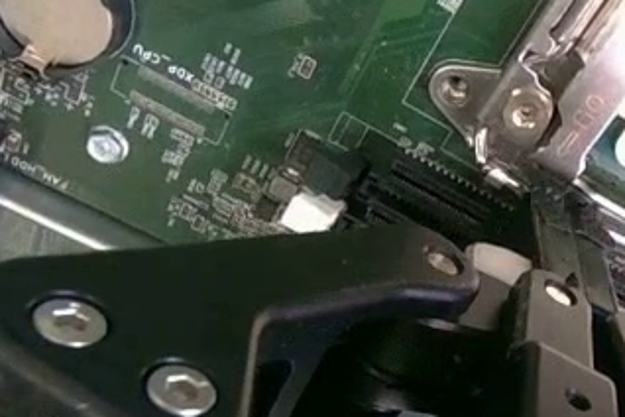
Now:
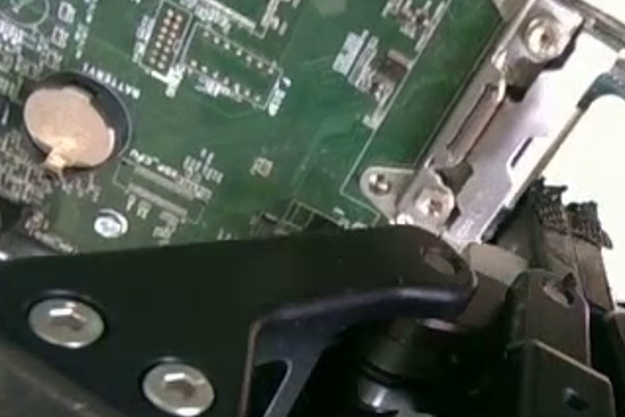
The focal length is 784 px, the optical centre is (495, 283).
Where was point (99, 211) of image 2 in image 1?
[93, 128]
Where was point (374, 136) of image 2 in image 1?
[451, 23]
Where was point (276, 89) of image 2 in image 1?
out of view
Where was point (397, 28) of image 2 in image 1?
out of view
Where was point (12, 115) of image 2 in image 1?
out of view
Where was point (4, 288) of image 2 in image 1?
on the gripper
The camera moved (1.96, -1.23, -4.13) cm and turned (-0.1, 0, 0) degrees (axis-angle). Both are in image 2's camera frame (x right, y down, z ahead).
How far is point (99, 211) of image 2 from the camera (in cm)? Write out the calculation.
Same point in image 1: (93, 128)
Lens distortion: small
Without the rotation = (93, 128) rotated by (0.1, 0, 0) degrees = (93, 127)
Shift in y = 127 - 211 = -84 px
Pixels from centre = 127 - 283 = -156 px
Depth = (focal length * move down - pixels from centre * move ahead) / shift = (784 * (-1.23) - (-156) * (-4.13)) / (-84) = (-964.32 - 644.28) / (-84) = -1608.6 / (-84) = 19.1 cm
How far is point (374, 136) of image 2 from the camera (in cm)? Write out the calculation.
Same point in image 1: (451, 23)
Lens distortion: small
Without the rotation = (451, 23) rotated by (0.1, 0, 0) degrees = (451, 21)
Shift in y = 21 - 136 = -115 px
Pixels from centre = 21 - 283 = -262 px
Depth = (focal length * move down - pixels from centre * move ahead) / shift = (784 * (-1.23) - (-262) * (-4.13)) / (-115) = (-964.32 - 1082.06) / (-115) = -2046.38 / (-115) = 17.8 cm
